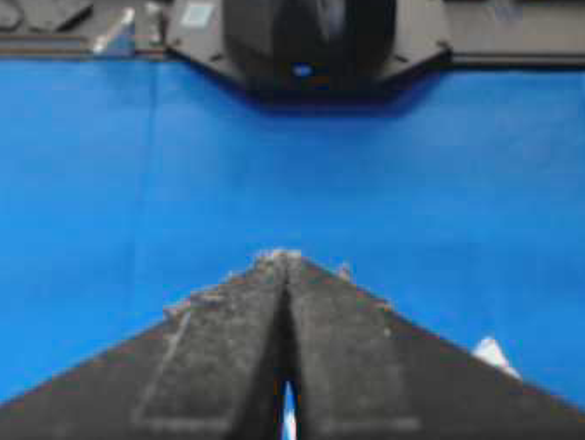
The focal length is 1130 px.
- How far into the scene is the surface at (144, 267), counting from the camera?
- ~59.1 centimeters.
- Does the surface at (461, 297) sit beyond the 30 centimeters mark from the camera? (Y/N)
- Y.
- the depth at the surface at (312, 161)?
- ~67.9 centimeters.
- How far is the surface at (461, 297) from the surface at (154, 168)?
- ~20.8 centimeters.
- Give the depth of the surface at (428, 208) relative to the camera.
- ~63.9 centimeters.
